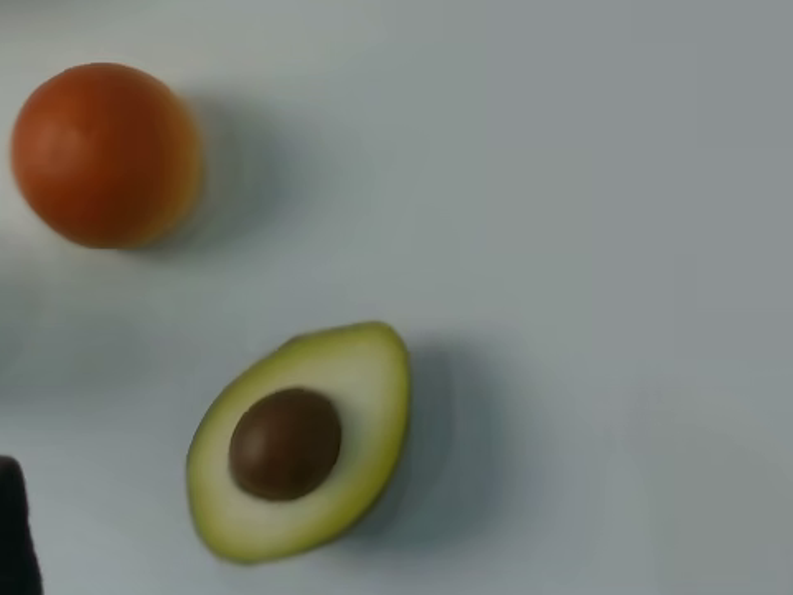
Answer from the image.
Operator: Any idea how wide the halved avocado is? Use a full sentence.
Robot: For the halved avocado, the width is 6.3 centimetres.
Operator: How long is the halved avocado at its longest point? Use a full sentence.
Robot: Along its longest axis, the halved avocado measures 9.0 centimetres.
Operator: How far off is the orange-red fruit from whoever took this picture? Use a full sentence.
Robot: The estimated depth of the orange-red fruit from the camera is 33.4 centimetres.
